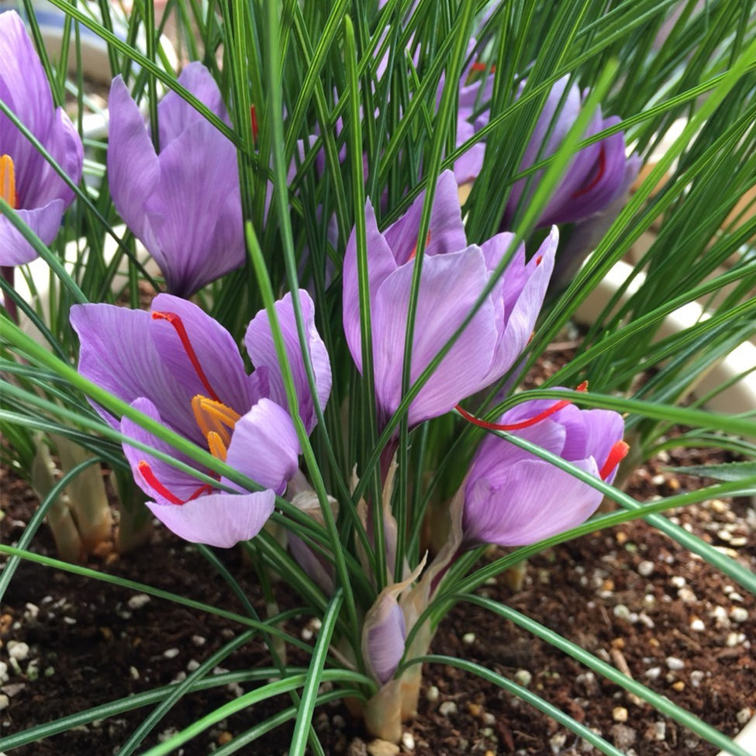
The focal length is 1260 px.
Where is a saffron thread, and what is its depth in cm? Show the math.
Location: (187, 348)
Edge pixels: (166, 312), (219, 402)
Size in pixels = √((219 - 166)² + (402 - 312)²) = 104 px
True size ≈ 1.9 cm
Depth = focal length × true size / size in pixels = 1260 × 1.9 / 104 = 23.0 cm
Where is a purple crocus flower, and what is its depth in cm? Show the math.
Location: (203, 405)
Edge pixels: (110, 305), (273, 505)
Size in pixels = √((273 - 110)² + (505 - 305)²) = 258 px
True size ≈ 4.7 cm
Depth = focal length × true size / size in pixels = 1260 × 4.7 / 258 = 23.0 cm
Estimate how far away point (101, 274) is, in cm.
30.3
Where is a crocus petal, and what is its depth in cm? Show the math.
Location: (197, 210)
Edge pixels: (192, 292), (201, 120)
Size in pixels = √((201 - 192)² + (292 - 120)²) = 172 px
True size ≈ 3.4 cm
Depth = focal length × true size / size in pixels = 1260 × 3.4 / 172 = 24.9 cm
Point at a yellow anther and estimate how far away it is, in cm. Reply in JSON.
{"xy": [214, 417], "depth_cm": 23.5}
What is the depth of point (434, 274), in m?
0.21
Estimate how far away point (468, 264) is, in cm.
20.5
